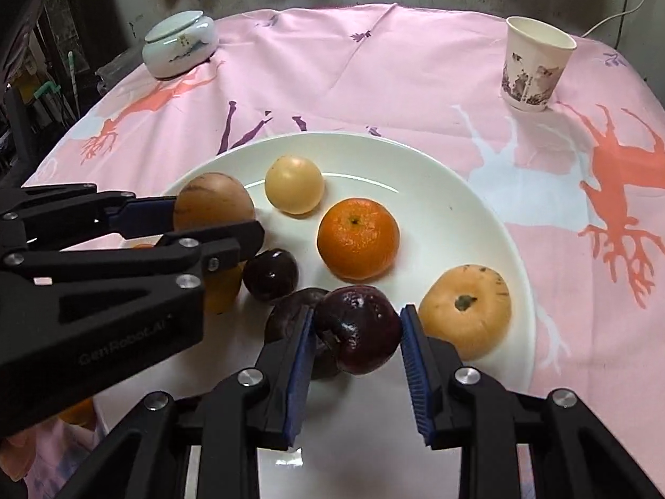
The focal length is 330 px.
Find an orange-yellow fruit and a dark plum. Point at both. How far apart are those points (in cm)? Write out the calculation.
Orange-yellow fruit: pixel (357, 234), depth ≈ 16.8 cm
Dark plum: pixel (271, 275), depth ≈ 17.1 cm
Gap across the image ≈ 5.1 cm
Depth gap = 17.1 - 16.8 = 0.3 cm
Straight-line distance = √(gap across the image² + depth gap²) = √(5.1² + 0.3²) = 5.1 cm
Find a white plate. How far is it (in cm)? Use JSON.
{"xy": [359, 484], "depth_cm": 12.1}
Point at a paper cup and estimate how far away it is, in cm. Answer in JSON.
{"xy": [540, 49], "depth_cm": 22.2}
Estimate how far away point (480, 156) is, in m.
0.244
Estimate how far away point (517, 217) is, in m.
0.205
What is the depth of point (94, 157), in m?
0.316
